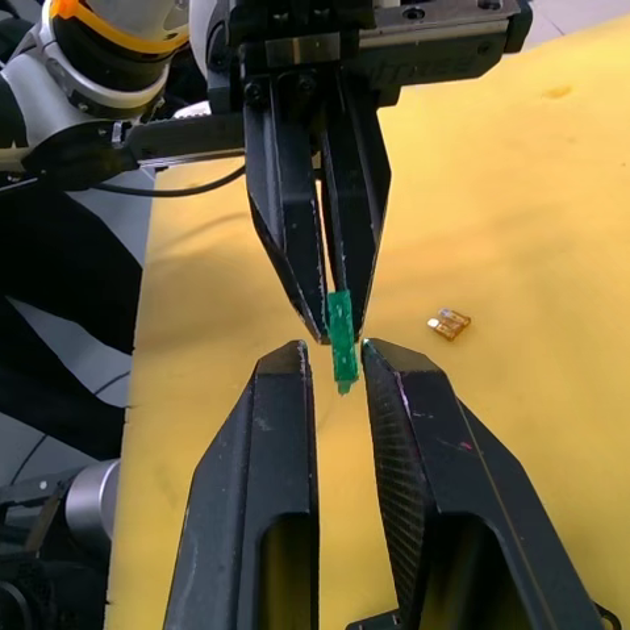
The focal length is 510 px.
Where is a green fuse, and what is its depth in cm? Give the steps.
Pixel: (339, 329)
Edge pixels: (337, 292), (347, 392)
Size in the image = √((347 − 337)² + (392 − 292)²) = 100 px
True size ≈ 2.0 cm
Distance = focal length × true size ÷ size in the image = 510 × 2.0 ÷ 100 = 10.2 cm
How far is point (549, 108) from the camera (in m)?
0.393
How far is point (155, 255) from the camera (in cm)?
41.1
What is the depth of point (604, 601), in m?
0.201
